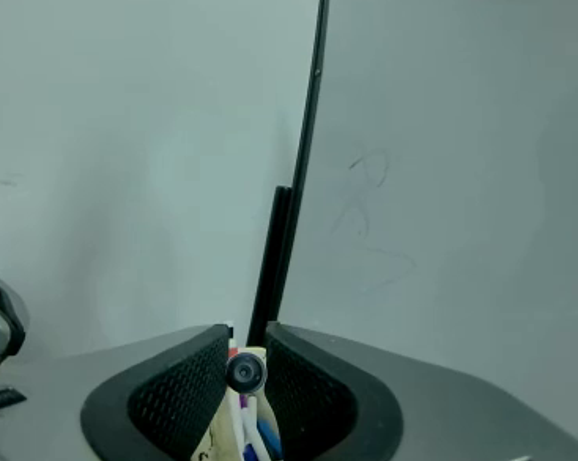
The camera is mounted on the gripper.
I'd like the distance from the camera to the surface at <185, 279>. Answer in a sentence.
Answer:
In camera coordinates, the surface at <185, 279> has a depth of 61.7 centimeters.
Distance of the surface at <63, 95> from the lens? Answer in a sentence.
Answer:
From the lens, the surface at <63, 95> is about 37.8 centimeters away.
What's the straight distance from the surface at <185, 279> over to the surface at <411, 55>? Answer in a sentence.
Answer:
The distance of the surface at <185, 279> from the surface at <411, 55> is about 66.5 centimeters.
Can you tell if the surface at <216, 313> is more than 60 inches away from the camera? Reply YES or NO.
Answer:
NO
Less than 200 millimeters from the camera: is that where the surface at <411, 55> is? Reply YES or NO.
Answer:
YES
